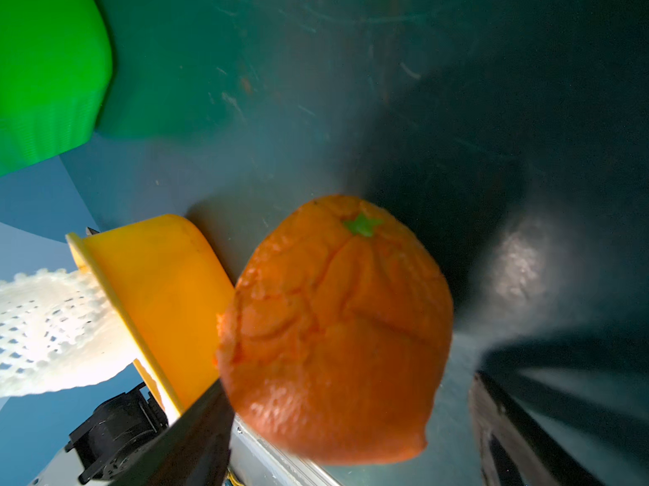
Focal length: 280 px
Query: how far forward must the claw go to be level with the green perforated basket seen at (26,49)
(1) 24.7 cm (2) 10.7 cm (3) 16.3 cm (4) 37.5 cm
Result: 2
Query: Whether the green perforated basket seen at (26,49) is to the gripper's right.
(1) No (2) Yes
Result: 1
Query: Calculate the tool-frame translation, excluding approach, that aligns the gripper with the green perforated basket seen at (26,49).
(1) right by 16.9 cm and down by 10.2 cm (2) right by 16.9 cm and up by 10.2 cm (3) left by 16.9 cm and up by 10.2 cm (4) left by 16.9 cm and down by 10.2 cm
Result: 3
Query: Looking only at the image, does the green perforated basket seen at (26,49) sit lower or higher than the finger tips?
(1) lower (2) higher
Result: 2
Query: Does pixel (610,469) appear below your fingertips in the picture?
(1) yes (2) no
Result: 1
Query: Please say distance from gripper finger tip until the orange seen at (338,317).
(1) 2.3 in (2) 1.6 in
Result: 2
